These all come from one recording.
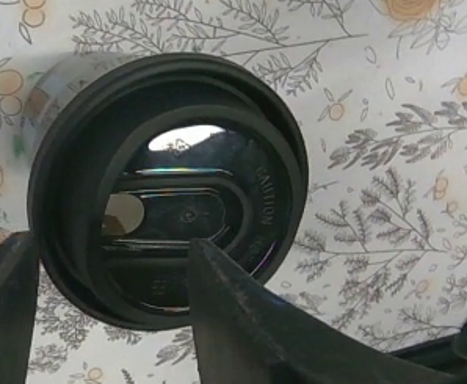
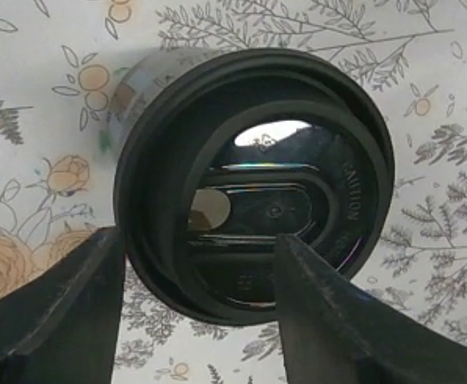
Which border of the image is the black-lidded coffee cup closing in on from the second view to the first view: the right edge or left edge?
Left edge
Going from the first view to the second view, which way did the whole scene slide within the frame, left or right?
Right
